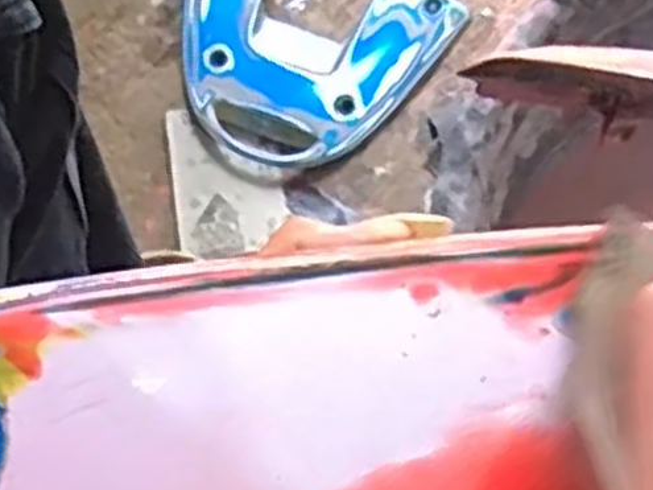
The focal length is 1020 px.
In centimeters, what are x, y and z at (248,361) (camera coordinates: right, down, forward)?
(-1.8, 2.7, 23.5)

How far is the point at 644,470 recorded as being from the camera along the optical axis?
24.3 centimetres

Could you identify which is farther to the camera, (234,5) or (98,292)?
(234,5)

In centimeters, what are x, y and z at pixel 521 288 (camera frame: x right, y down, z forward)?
(4.9, 1.1, 25.9)

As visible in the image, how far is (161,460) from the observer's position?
0.747ft

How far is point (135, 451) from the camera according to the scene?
0.226 m

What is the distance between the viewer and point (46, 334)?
22.3cm

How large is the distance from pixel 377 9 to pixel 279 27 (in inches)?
2.91

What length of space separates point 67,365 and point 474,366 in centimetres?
9.8

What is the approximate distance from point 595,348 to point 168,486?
113 millimetres

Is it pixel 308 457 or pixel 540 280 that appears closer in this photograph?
pixel 308 457

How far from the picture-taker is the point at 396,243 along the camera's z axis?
25.4cm

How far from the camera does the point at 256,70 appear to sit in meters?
0.752

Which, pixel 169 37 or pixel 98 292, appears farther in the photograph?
pixel 169 37

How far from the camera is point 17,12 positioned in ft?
1.008

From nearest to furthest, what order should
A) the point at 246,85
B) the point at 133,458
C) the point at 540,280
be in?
the point at 133,458 < the point at 540,280 < the point at 246,85

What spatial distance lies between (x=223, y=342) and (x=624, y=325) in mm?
105

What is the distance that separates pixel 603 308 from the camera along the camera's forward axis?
26.5 cm

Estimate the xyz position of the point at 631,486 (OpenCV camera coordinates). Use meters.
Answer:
(0.071, 0.057, 0.241)

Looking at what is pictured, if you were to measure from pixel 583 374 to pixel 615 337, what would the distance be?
1.3 cm

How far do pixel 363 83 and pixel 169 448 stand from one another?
554mm

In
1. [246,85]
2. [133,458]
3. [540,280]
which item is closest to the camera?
[133,458]

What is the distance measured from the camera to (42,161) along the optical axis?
0.353m
